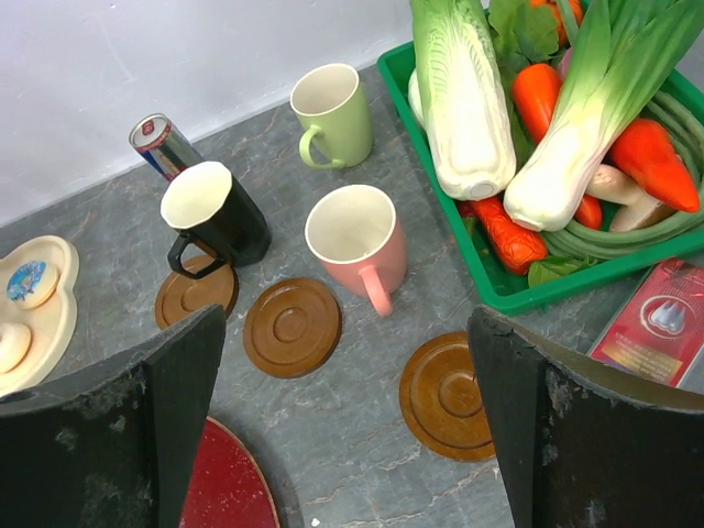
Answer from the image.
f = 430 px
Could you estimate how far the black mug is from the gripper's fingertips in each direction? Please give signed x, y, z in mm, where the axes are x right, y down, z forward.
[-142, -79, 281]
